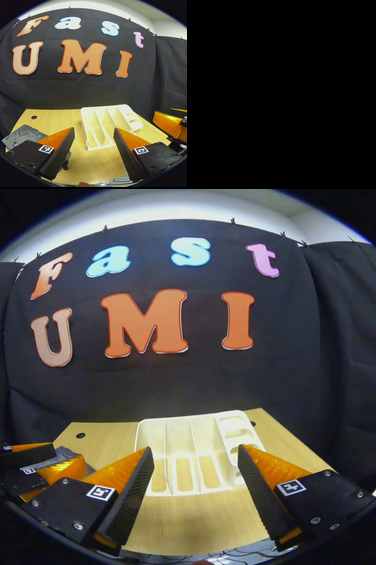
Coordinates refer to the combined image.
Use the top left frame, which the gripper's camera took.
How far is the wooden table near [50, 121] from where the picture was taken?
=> 53.3 cm
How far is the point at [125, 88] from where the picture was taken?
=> 83.5 cm
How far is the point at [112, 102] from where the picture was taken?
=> 84.7 cm
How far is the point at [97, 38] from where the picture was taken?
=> 56.8 cm
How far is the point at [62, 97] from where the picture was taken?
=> 69.8 cm
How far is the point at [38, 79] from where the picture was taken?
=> 58.4 cm
